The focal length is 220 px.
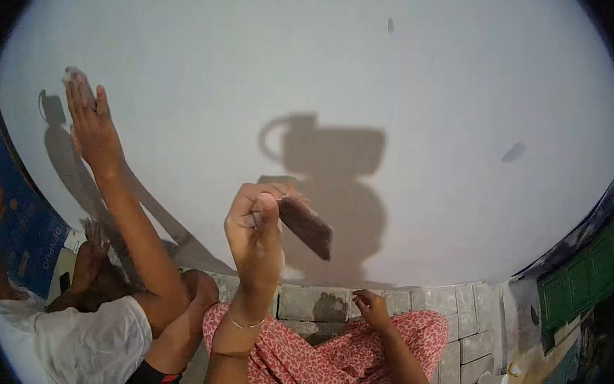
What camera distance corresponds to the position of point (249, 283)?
0.203 m

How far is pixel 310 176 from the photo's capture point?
0.944 ft

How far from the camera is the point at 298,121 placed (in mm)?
231

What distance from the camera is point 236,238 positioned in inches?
7.77

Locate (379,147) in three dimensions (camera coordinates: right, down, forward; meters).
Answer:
(0.085, -0.053, 0.245)

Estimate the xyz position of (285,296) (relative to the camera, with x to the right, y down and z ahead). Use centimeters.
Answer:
(-6.5, 31.5, 60.9)

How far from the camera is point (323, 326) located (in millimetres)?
558

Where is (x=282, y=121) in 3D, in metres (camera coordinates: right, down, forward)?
(-0.026, -0.078, 0.231)

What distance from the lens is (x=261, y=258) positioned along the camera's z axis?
19.3 cm

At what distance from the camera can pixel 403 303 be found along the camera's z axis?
0.614 metres

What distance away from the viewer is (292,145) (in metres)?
0.251

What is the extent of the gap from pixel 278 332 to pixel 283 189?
0.373 meters

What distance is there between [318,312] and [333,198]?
1.408ft

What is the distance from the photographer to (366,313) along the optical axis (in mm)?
461
